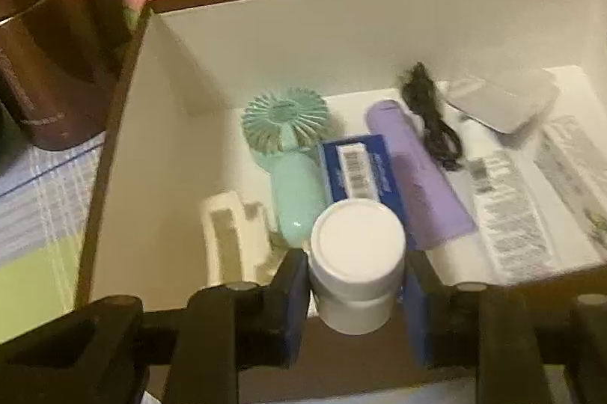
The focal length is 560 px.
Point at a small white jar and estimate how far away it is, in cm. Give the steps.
Position in the image: (358, 254)
Edge pixels: (310, 267), (405, 267)
Span in pixels = 405 - 310 = 95 px
Real span ≈ 2.3 cm
Distance = focal length * real span / span in pixels = 560 * 2.3 / 95 = 13.6 cm
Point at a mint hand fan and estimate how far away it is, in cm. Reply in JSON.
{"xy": [291, 139], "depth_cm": 37.6}
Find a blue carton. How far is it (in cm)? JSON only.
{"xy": [362, 171], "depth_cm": 31.4}
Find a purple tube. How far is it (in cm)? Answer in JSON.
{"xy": [417, 167], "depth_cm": 37.1}
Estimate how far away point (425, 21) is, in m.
0.404
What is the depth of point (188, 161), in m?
0.394
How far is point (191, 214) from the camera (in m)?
0.364
